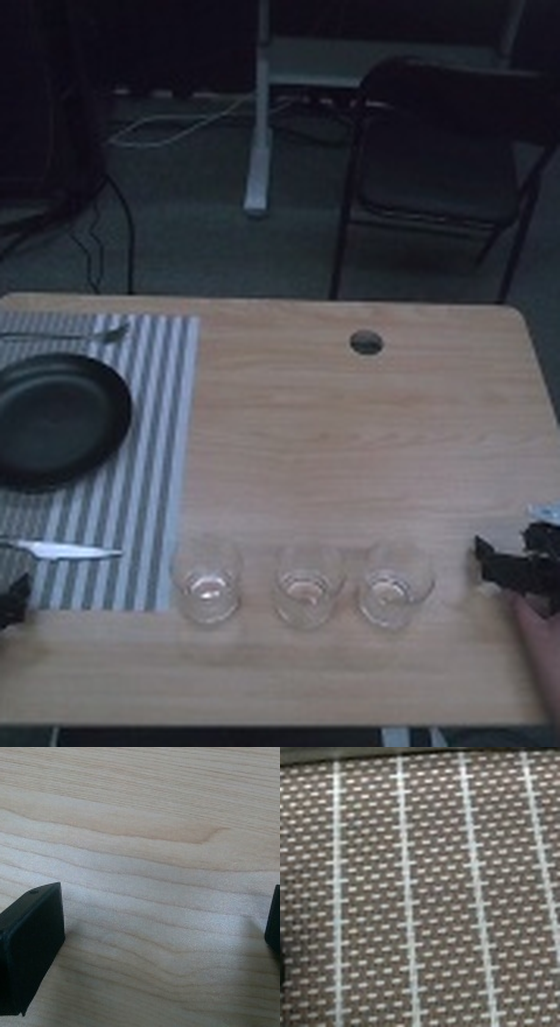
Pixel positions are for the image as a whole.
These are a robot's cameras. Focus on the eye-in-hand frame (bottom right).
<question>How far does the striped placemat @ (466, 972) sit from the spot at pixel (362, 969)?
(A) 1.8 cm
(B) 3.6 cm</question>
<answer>A</answer>
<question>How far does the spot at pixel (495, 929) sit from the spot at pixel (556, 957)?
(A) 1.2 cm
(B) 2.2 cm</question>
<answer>A</answer>
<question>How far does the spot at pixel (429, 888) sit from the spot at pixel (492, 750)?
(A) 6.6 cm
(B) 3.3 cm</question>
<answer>B</answer>
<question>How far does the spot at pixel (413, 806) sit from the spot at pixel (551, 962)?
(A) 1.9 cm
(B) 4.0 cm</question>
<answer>B</answer>
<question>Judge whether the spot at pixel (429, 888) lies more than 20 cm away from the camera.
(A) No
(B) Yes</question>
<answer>A</answer>
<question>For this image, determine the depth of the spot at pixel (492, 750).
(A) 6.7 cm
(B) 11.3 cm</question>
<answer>B</answer>
